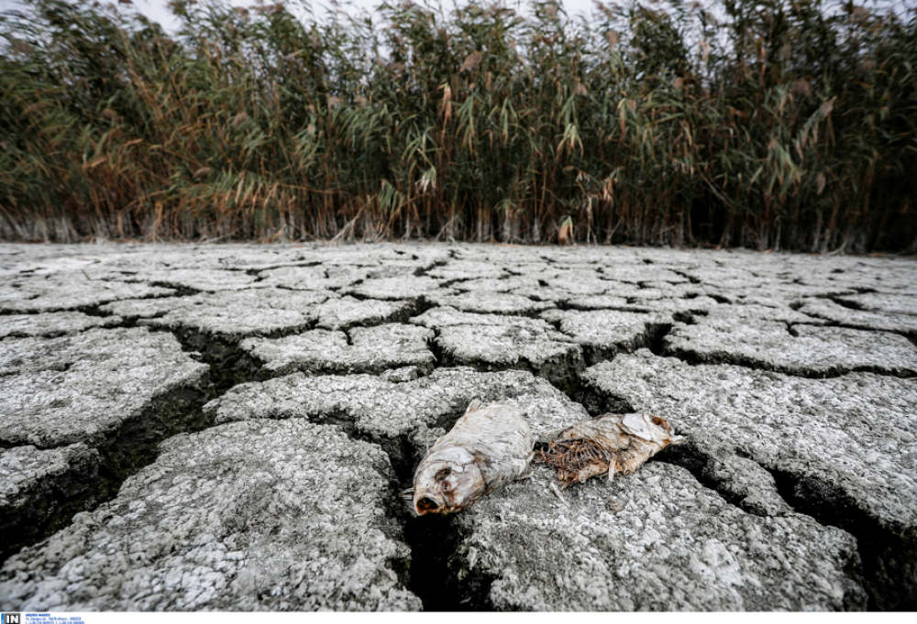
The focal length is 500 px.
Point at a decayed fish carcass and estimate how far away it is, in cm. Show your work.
Pixel: (605, 445)
Edge pixels: (541, 460), (682, 436)
Apparent size = √((682 - 541)² + (460 - 436)²) = 143 px
Physical size ≈ 13.8 cm
Depth = focal length × physical size / apparent size = 500 × 13.8 / 143 = 48.3 cm
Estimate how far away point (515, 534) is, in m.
0.399
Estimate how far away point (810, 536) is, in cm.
39.9
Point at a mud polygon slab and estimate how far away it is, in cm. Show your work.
Pixel: (650, 550)
Edge pixels: (459, 531), (852, 564)
Apparent size = √((852 - 459)² + (564 - 531)²) = 394 px
Physical size ≈ 30.1 cm
Depth = focal length × physical size / apparent size = 500 × 30.1 / 394 = 38.2 cm
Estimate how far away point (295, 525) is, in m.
0.404
